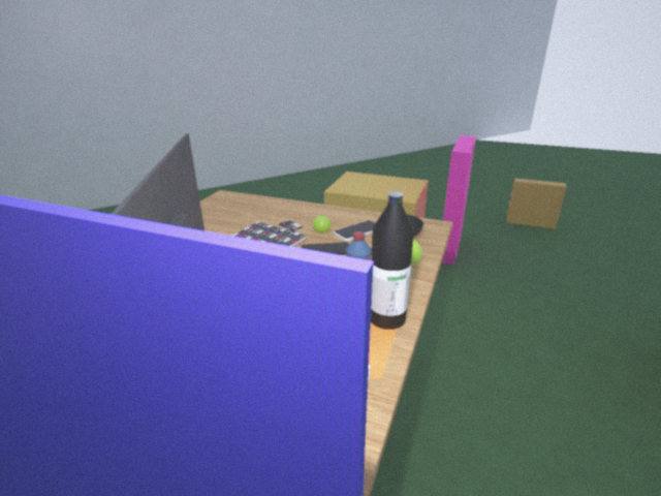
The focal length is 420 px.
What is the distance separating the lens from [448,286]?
224.2cm

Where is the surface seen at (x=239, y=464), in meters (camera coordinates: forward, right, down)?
(0.565, -0.122, 0.289)

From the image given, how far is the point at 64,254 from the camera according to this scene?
497 mm

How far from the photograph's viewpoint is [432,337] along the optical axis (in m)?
1.884

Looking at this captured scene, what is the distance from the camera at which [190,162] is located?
3.289 feet

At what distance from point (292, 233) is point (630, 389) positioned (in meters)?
1.414

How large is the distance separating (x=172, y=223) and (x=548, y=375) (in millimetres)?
1554

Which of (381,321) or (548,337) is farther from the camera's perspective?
(548,337)

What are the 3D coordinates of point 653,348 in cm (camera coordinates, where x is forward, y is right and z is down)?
(180.5, 137.9, 43.0)

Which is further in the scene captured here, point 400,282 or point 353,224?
point 353,224

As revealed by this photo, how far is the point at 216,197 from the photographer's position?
5.587 ft

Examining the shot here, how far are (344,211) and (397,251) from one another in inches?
28.43

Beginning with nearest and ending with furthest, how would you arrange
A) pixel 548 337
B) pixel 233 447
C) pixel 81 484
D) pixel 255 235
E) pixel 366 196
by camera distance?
pixel 233 447
pixel 81 484
pixel 255 235
pixel 548 337
pixel 366 196

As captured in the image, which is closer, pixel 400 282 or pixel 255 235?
pixel 400 282

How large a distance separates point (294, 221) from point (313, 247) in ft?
0.734

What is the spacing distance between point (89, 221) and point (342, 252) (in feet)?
2.849

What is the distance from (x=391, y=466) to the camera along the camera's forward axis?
1.338 m

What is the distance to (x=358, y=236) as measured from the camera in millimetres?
1053

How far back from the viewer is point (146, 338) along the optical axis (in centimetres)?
51.3

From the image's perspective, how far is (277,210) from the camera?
62.35 inches

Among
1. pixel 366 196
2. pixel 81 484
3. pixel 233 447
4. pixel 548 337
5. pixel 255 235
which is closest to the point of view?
pixel 233 447

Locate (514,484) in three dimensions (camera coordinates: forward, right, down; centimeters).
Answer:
(128.4, 56.0, 71.7)

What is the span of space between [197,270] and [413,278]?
0.814 meters
